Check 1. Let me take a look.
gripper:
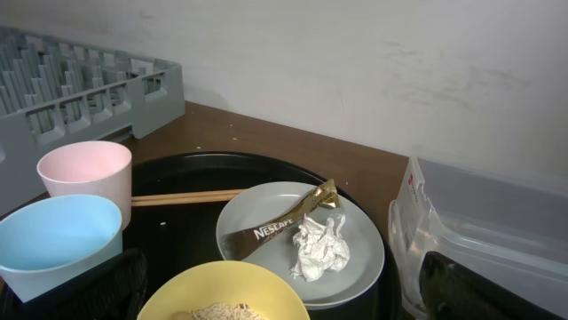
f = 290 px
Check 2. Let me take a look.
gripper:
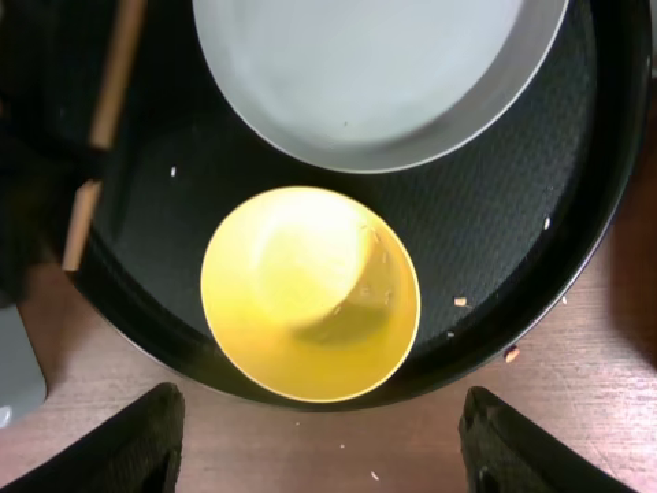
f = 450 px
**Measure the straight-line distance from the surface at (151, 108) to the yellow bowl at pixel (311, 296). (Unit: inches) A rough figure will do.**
approx. 6 inches

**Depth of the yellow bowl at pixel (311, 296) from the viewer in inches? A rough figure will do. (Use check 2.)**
approx. 11 inches

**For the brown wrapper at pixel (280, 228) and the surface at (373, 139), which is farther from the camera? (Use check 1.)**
the surface at (373, 139)

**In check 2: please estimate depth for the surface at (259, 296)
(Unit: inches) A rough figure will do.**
approx. 11 inches

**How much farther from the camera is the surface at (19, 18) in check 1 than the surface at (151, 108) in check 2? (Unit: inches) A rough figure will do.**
18 inches

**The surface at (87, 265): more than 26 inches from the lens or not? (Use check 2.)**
nope

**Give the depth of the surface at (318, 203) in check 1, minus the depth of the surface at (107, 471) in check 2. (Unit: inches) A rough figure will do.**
12 inches

